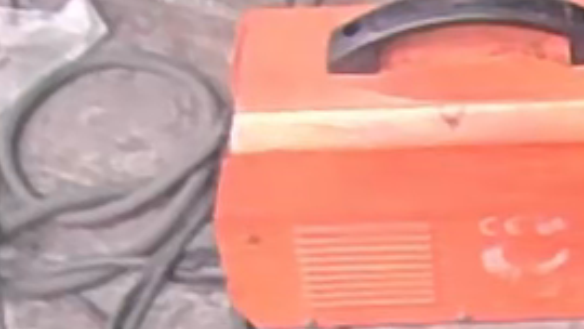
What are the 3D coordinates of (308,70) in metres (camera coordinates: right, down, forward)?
(0.010, -0.061, 0.886)

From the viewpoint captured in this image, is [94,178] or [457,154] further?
[94,178]

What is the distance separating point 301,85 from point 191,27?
0.382m

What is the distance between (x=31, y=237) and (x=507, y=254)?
1.304ft

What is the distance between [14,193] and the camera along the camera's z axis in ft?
3.733

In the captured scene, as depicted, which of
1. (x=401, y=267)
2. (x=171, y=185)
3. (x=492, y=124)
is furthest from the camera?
(x=171, y=185)

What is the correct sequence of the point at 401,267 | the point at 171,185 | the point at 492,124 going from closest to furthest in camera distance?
the point at 492,124, the point at 401,267, the point at 171,185

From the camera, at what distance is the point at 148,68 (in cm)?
121.1

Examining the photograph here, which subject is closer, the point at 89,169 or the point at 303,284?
the point at 303,284

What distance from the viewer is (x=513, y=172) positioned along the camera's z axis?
87.3cm

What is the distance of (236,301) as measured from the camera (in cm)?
98.2

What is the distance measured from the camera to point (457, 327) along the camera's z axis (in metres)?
0.985

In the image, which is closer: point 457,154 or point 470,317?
point 457,154

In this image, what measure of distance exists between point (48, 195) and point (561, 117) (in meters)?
0.464

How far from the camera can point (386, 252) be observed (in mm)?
931

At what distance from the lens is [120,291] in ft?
3.468

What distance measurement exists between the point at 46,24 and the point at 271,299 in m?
0.397

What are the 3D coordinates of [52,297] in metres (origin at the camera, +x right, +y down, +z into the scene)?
(-0.183, 0.102, 1.072)

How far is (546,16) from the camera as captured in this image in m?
0.852

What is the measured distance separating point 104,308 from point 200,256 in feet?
0.285

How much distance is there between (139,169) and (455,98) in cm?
36.0

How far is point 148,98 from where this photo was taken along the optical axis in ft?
3.900

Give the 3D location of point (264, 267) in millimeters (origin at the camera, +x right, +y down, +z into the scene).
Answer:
(-18, 70, 948)
